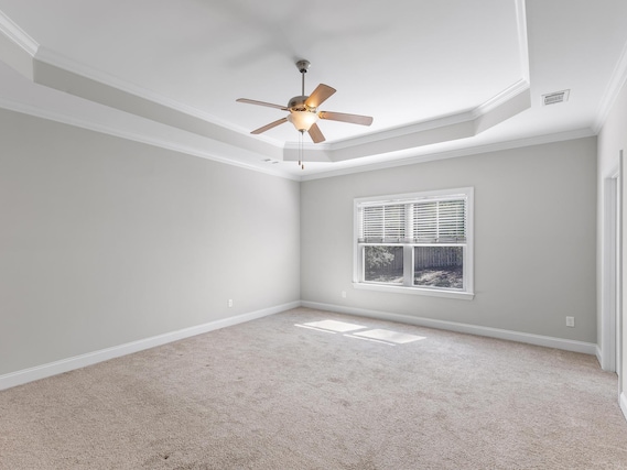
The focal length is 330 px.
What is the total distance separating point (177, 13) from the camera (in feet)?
7.35

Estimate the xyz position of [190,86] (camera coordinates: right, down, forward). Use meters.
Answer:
(-1.23, -1.48, 3.28)

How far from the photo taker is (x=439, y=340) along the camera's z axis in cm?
441

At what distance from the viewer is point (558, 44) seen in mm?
2233

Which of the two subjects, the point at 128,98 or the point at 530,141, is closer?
the point at 128,98

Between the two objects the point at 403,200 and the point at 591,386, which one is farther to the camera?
the point at 403,200

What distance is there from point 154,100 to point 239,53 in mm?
1343

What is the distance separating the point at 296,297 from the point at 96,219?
380cm

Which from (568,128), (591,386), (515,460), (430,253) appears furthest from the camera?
(430,253)

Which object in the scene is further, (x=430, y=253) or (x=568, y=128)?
(x=430, y=253)

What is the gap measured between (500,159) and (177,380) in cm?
468

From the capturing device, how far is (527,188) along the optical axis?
433 cm

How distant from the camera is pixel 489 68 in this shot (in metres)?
3.07

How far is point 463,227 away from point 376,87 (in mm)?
2538

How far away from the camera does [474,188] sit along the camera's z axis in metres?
4.73

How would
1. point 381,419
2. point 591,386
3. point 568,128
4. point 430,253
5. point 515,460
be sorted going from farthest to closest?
point 430,253, point 568,128, point 591,386, point 381,419, point 515,460

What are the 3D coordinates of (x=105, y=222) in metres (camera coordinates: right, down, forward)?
(-2.35, -0.14, 3.67)

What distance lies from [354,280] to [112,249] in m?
3.72

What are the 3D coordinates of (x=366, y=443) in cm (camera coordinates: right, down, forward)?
(35, 137, 221)

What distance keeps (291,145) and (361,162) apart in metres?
1.17

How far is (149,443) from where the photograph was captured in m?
2.16

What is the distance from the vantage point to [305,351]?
13.0 feet

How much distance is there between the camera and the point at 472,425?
7.99 ft
